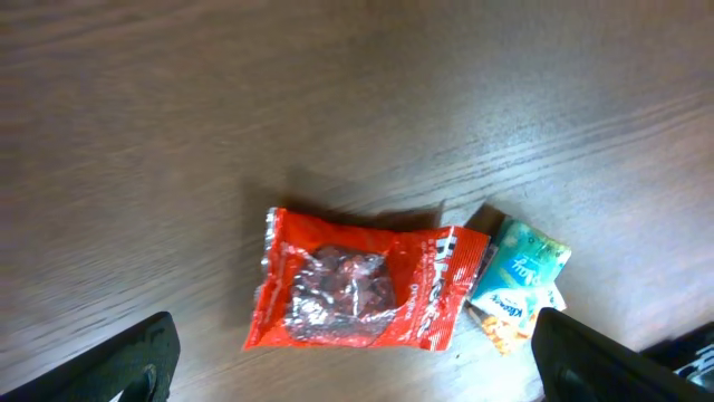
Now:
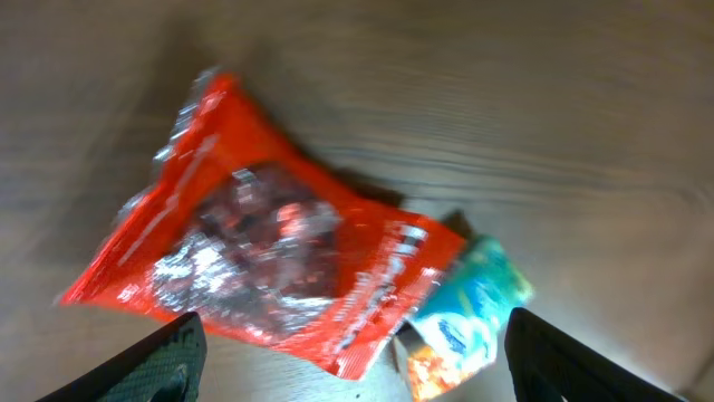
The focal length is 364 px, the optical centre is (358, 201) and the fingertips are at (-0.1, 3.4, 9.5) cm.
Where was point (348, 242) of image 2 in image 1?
[396, 267]
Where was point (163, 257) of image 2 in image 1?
[286, 314]
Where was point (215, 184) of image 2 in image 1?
[298, 267]
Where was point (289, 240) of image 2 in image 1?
[354, 282]
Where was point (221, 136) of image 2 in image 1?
[291, 241]
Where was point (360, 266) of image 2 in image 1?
[410, 280]
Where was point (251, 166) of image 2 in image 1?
[314, 252]
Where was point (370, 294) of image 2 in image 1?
[429, 293]
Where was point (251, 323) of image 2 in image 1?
[350, 336]
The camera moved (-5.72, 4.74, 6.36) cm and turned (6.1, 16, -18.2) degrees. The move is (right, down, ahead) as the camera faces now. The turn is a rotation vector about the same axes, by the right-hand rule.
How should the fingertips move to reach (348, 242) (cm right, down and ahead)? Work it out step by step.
Same point in image 1: (396, 267)
Lens distortion: small
Corrected for the turn = (396, 267) rotated by (-6.1, -16, 18.2) degrees = (265, 302)
Parallax in x = 265 − 348 = -83 px
Pixels from centre = 265 − 358 = -93 px
Depth = (focal length × move right − pixels from centre × move ahead) / parallax = (364 × (-5.72) − (-93) × 6.36) / (-83) = (-2082.08 − (-591.48)) / (-83) = -1490.6 / (-83) = 18.0 cm
Right of the camera = (x − centre x) × depth / focal length = (348 − 358) × 18.0 / 364 = -0.5 cm
Down from the camera = (y − centre y) × depth / focal length = (242 − 201) × 18.0 / 364 = 2.0 cm
Offset = (right, down, depth) − fingertips = (-0.5, 2.0, 18.0) − (-0.1, 3.4, 9.5) = (-0.4, -1.4, 8.5) cm
Between the fingers? no
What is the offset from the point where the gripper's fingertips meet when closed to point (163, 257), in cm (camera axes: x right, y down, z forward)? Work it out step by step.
Same point in image 1: (286, 314)
Lens distortion: small
Corrected for the turn = (286, 314) rotated by (-6.1, -16, 18.2) degrees = (122, 323)
Parallax in y = 323 − 257 = 66 px
Pixels from centre = 323 − 201 = 122 px
Depth = (focal length × move down − pixels from centre × move ahead) / parallax = (364 × 4.74 − 122 × 6.36) / 66 = (1725.36 − 775.92) / 66 = 949.44 / 66 = 14.4 cm
Right of the camera = (x − centre x) × depth / focal length = (163 − 358) × 14.4 / 364 = -7.7 cm
Down from the camera = (y − centre y) × depth / focal length = (257 − 201) × 14.4 / 364 = 2.2 cm
Offset = (right, down, depth) − fingertips = (-7.7, 2.2, 14.4) − (-0.1, 3.4, 9.5) = (-7.6, -1.2, 4.9) cm
Between the fingers? no
